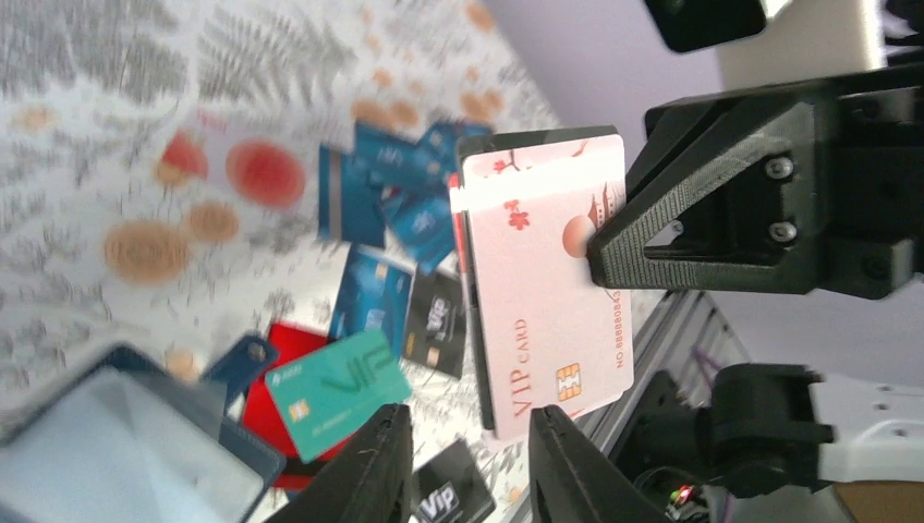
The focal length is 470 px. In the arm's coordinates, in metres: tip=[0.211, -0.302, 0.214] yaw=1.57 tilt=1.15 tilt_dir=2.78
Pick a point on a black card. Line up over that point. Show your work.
Black card: at (434, 327)
Going straight down, the gripper lands at: (230, 508)
Error right in the image ≈ 0.118 m
Error up in the image ≈ 0.132 m
Image right, in the arm's axes = (cos(yaw), sin(yaw)) = (cos(1.57), sin(1.57)) = (0.001, 1.000)
Image up, in the arm's axes = (-sin(yaw), cos(yaw)) = (-1.000, 0.001)
Move = error right × image right + error up × image up = 0.118 × (0.001, 1.000) + 0.132 × (-1.000, 0.001) = (-0.132, 0.118) m
New position = tip + move = (0.211, -0.302) + (-0.132, 0.118) = (0.079, -0.184) m
Distance to move = √((-0.132)² + 0.118²) = 0.177 m
Lined up before moving (within 0.02 m)? 0.177 ≥ 0.02, so no
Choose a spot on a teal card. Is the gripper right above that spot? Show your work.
Teal card: at (331, 387)
Going straight down, the gripper lands at: (230, 508)
Error right in the image ≈ 0.045 m
Error up in the image ≈ 0.071 m
Image right, in the arm's axes = (cos(yaw), sin(yaw)) = (cos(1.57), sin(1.57)) = (0.001, 1.000)
Image up, in the arm's axes = (-sin(yaw), cos(yaw)) = (-1.000, 0.001)
Move = error right × image right + error up × image up = 0.045 × (0.001, 1.000) + 0.071 × (-1.000, 0.001) = (-0.071, 0.045) m
New position = tip + move = (0.211, -0.302) + (-0.071, 0.045) = (0.140, -0.257) m
Distance to move = √((-0.071)² + 0.045²) = 0.084 m
Lined up (within 0.02 m)? 0.084 ≥ 0.02, so no
